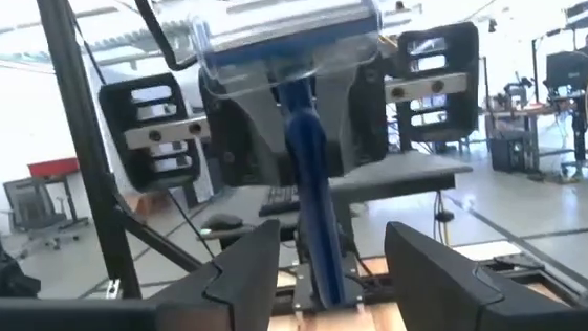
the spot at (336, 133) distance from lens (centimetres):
10.2
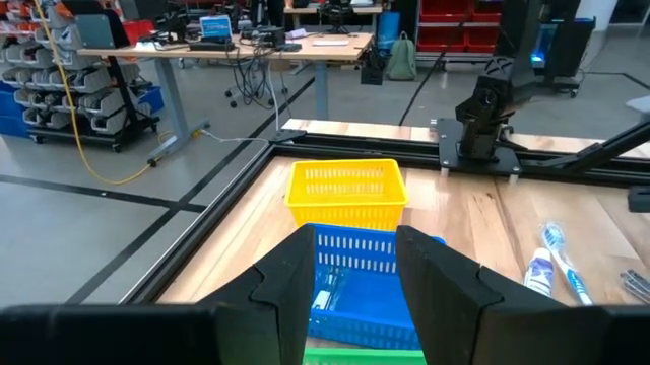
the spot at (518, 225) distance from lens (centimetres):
43.8
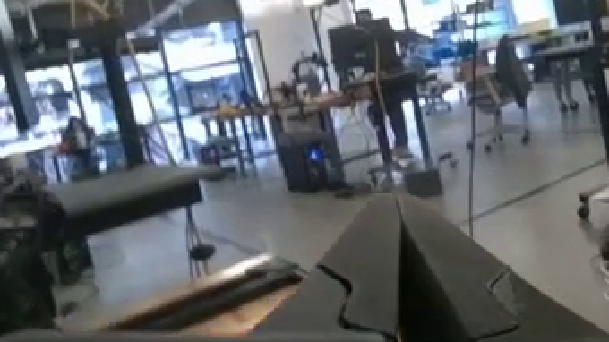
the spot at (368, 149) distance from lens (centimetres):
516.0
